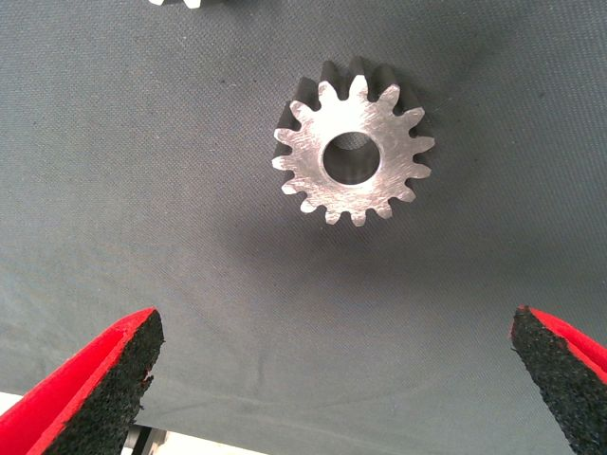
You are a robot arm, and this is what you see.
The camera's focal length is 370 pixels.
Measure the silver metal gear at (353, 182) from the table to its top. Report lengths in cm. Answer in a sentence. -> As it sits, the silver metal gear at (353, 182) is 2.5 centimeters tall.
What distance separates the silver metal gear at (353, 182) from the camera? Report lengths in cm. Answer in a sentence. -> From the viewpoint of this photo, the silver metal gear at (353, 182) is 10.1 centimeters away.
